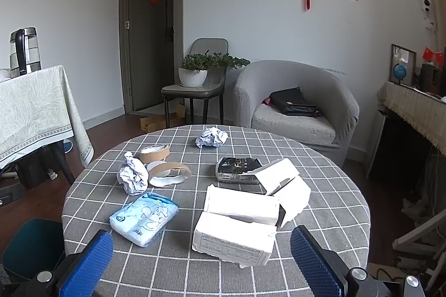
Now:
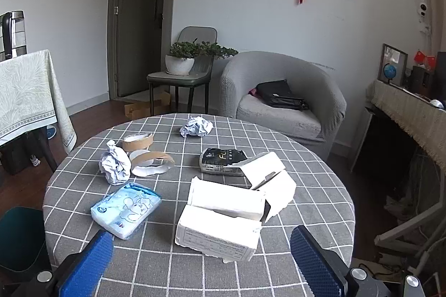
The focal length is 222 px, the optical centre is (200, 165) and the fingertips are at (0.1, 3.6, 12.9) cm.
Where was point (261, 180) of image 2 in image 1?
[276, 186]
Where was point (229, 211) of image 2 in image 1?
[244, 217]
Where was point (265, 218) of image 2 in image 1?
[280, 223]
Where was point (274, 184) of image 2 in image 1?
[288, 189]
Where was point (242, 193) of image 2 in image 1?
[257, 199]
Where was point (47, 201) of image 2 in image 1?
[66, 211]
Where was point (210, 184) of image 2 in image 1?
[226, 191]
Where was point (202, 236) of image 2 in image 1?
[218, 241]
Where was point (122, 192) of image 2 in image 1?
[140, 202]
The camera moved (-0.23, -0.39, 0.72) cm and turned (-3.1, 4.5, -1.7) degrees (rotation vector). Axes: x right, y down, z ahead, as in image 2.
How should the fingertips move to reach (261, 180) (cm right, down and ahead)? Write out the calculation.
Same point in image 1: (276, 186)
Lens distortion: small
With the camera's turn undone = (276, 186) rotated by (3.1, -4.5, 1.7) degrees = (256, 176)
Shift in x = 256 − 261 = -5 px, too small to triangulate
Depth ≈ 25.7 cm
Right of the camera ≈ 7.2 cm
Down from the camera ≈ 1.8 cm
Offset = (right, down, depth) − fingertips = (7.2, 1.8, 25.7) − (0.1, 3.6, 12.9) = (7.1, -1.8, 12.8) cm
Would the fingertips close on that exact spot? no
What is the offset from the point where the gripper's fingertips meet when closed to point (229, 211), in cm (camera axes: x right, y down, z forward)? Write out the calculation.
Same point in image 1: (244, 217)
Lens distortion: small
With the camera's turn undone = (244, 217) rotated by (3.1, -4.5, 1.7) degrees = (224, 205)
Shift in y = 205 − 211 = -6 px, too small to triangulate
Depth ≈ 20.6 cm
Right of the camera = (x − centre x) × depth / focal length = (229 − 200) × 20.6 / 222 = 2.7 cm
Down from the camera = (y − centre y) × depth / focal length = (211 − 165) × 20.6 / 222 = 4.3 cm
Offset = (right, down, depth) − fingertips = (2.7, 4.3, 20.6) − (0.1, 3.6, 12.9) = (2.6, 0.7, 7.7) cm
Would the fingertips close on that exact spot? no
